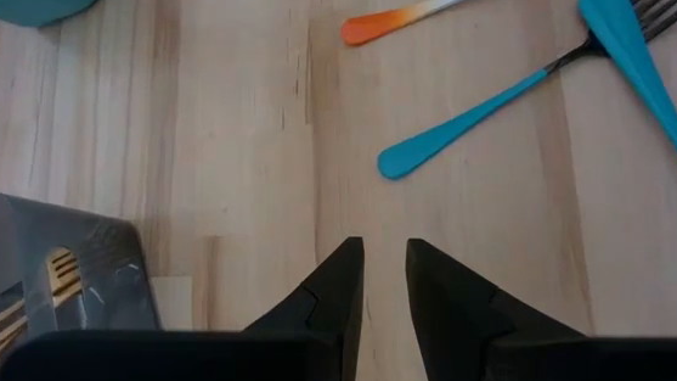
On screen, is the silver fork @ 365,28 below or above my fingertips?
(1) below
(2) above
2

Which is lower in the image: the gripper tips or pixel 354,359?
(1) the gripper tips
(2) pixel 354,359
2

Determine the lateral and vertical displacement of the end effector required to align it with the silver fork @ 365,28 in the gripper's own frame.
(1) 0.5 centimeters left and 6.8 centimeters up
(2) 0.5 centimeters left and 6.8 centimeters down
1

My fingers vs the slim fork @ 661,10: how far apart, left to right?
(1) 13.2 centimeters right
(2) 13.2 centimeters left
1

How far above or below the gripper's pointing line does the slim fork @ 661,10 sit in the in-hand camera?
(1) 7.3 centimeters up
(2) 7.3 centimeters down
1

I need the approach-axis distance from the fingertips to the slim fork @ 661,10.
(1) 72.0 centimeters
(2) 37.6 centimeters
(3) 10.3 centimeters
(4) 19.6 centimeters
3

